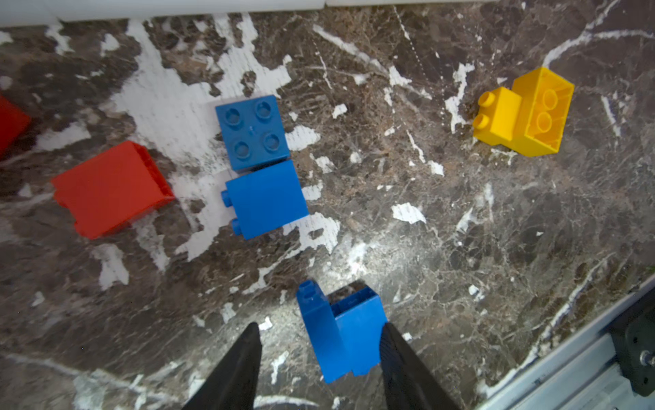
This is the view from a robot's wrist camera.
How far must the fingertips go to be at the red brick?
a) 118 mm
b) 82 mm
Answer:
a)
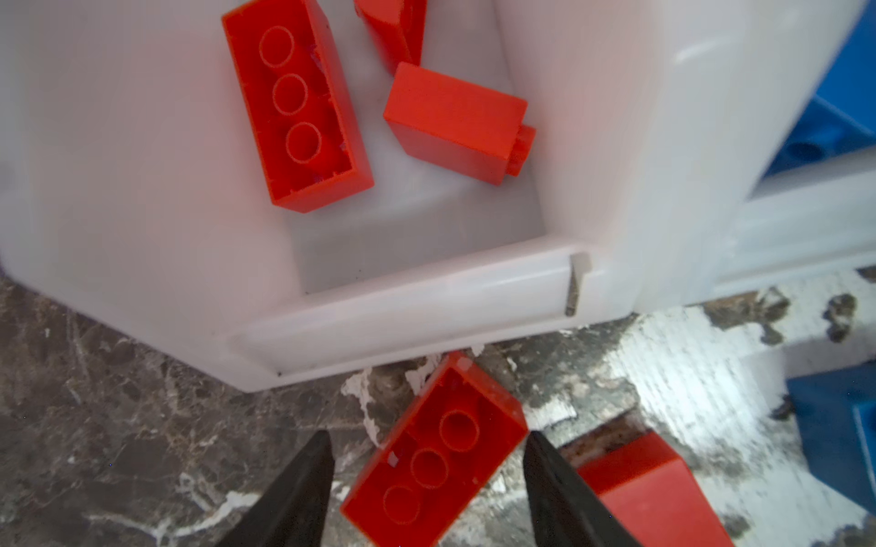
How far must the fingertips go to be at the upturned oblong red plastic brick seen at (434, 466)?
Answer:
15 mm
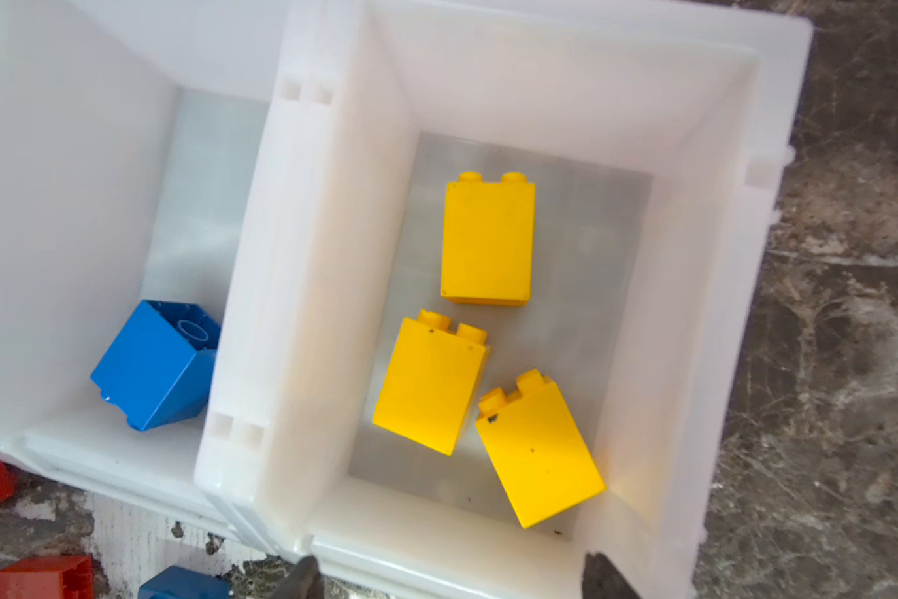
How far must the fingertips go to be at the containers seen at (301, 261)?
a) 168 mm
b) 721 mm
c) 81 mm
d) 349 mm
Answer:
c)
